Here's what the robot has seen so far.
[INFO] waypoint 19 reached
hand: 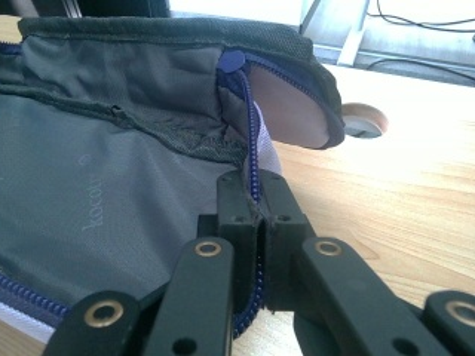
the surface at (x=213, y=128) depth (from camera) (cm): 15.9
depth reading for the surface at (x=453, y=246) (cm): 21.3
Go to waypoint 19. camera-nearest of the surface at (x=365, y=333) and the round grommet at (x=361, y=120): surface at (x=365, y=333)
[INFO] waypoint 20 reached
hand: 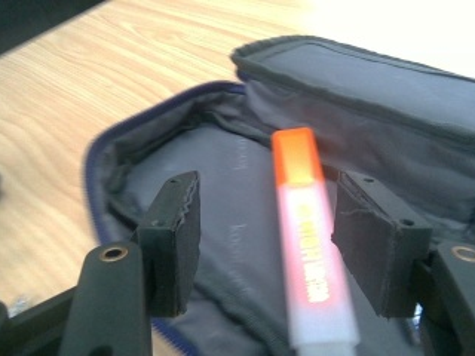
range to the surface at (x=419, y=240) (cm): 6.9
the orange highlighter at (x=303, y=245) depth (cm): 14.3
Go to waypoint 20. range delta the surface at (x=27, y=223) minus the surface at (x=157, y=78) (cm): -8.6
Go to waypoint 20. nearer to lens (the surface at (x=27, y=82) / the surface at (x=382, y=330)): surface at (x=382, y=330)
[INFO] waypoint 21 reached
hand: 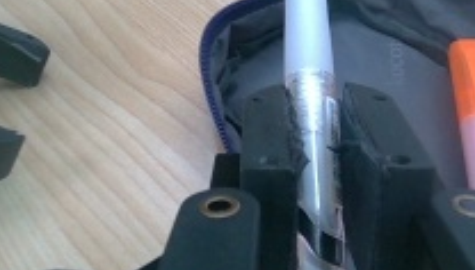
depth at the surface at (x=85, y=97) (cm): 24.4
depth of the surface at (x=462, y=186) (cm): 18.1
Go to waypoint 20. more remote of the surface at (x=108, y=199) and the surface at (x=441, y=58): surface at (x=441, y=58)
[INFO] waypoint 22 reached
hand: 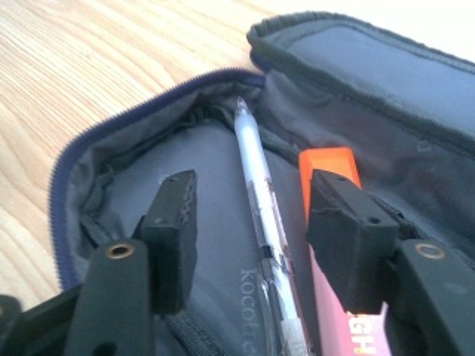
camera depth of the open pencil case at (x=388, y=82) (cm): 15.8
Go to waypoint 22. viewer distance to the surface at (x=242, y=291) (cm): 13.1
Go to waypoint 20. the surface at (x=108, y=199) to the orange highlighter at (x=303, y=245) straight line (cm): 10.6
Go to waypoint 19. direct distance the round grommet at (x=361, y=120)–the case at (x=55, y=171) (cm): 26.0
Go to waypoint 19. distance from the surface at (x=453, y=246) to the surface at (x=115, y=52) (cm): 23.5
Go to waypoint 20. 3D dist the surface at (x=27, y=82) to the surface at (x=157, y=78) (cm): 14.5
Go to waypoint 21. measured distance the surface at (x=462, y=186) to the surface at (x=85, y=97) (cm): 17.3
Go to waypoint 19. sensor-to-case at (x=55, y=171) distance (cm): 15.3
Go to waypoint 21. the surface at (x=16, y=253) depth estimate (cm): 20.0
